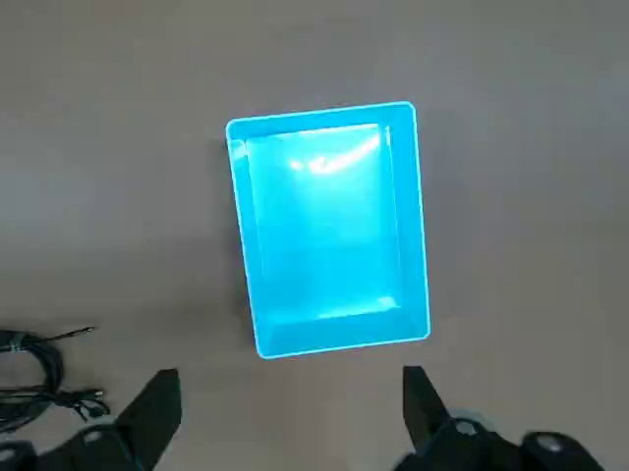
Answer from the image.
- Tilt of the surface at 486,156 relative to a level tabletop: 0°
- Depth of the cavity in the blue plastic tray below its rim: 8.8 cm
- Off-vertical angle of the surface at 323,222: 88°
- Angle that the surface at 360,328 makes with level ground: 84°
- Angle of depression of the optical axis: 82°
